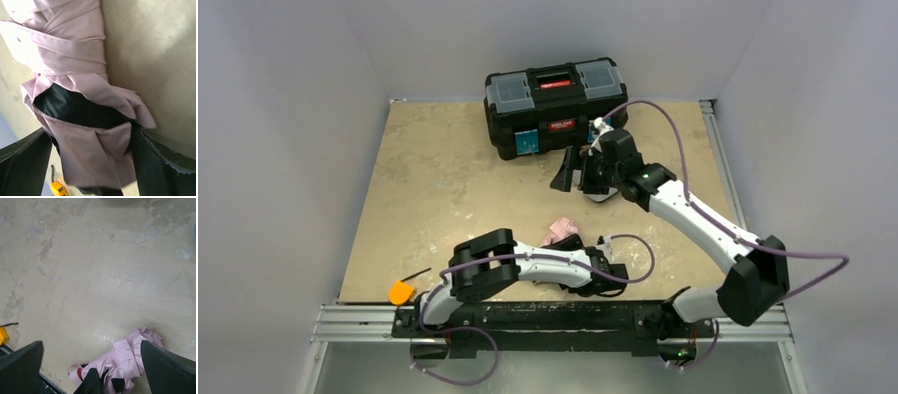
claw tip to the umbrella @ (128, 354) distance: 0.149 m
